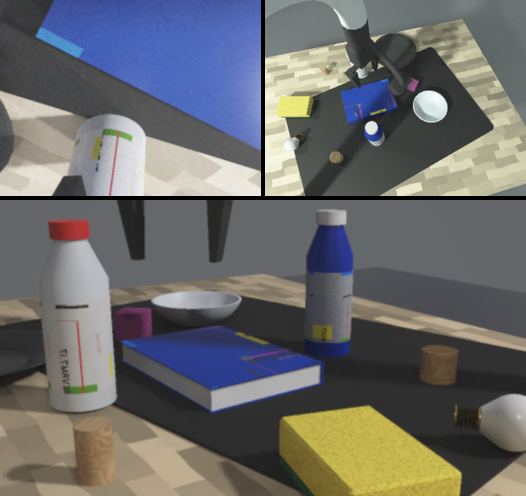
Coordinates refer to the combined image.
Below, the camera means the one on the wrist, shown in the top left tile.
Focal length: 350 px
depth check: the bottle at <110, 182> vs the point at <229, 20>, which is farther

It would be the bottle at <110, 182>.

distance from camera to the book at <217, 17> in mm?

Estimated at 179 millimeters.

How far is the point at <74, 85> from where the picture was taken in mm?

It's 243 millimeters away.

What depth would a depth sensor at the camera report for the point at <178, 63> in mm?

I'd say 200 millimeters.

